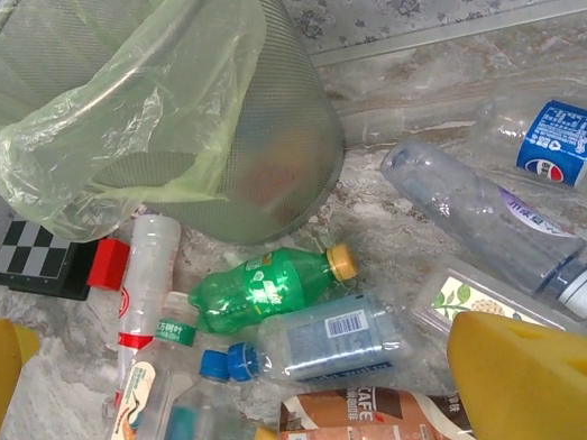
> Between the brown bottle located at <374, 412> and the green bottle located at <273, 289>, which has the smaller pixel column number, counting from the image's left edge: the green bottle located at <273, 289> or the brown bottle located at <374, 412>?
the green bottle
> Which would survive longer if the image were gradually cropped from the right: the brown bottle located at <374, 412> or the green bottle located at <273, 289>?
the green bottle
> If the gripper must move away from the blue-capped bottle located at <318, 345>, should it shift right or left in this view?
left
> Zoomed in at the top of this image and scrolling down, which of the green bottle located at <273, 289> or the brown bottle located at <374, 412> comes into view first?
the green bottle
